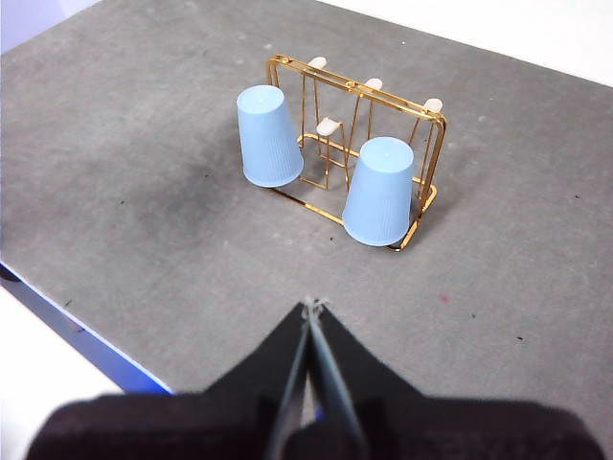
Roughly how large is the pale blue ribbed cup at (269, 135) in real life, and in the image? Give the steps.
Physical size ≈ 12.2 cm
Endpoints: (264, 85), (275, 185)
Size in pixels = √((275 - 264)² + (185 - 85)²) = 101 px
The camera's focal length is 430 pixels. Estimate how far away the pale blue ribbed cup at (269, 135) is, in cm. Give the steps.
Distance = focal length × physical size / size in pixels = 430 × 12.2 / 101 = 51.9 cm
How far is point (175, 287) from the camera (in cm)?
52.6
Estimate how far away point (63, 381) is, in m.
0.469
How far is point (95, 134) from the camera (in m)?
0.686
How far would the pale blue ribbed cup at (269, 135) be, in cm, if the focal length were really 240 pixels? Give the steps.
Distance = focal length × physical size / size in pixels = 240 × 12.2 / 101 = 29.0 cm
